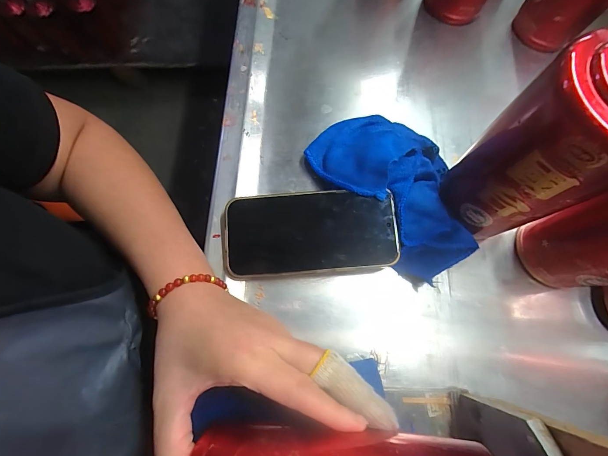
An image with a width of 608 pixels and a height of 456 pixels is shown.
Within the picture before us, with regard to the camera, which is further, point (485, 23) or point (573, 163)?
point (485, 23)

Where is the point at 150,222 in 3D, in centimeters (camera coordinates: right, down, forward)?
(-13.0, -0.4, 26.3)

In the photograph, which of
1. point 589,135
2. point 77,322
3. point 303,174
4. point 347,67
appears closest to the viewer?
point 589,135

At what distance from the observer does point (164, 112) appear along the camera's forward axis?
1.103 m

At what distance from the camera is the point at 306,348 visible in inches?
7.82

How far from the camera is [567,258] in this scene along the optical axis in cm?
25.2

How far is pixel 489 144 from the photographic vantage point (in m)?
0.237

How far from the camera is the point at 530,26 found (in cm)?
35.9

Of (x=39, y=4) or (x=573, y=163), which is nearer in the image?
(x=573, y=163)

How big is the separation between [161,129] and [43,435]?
110.2 cm

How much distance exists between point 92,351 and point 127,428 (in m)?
0.064

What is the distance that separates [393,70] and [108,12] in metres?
1.007

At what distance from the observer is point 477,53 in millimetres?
379

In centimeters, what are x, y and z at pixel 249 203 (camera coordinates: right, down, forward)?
(-5.2, -2.3, 29.7)

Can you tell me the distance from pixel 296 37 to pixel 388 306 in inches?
13.50

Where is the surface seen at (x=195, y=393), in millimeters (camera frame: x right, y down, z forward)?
(-68, 103, 190)

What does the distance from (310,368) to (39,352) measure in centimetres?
15.6

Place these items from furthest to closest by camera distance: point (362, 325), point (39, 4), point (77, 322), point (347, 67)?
point (39, 4) > point (347, 67) > point (362, 325) > point (77, 322)

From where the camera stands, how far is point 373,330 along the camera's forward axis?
28.0 centimetres

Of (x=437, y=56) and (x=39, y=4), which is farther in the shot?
(x=39, y=4)

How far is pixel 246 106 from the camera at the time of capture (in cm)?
34.7

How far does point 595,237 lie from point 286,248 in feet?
0.798

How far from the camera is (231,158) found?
0.325m
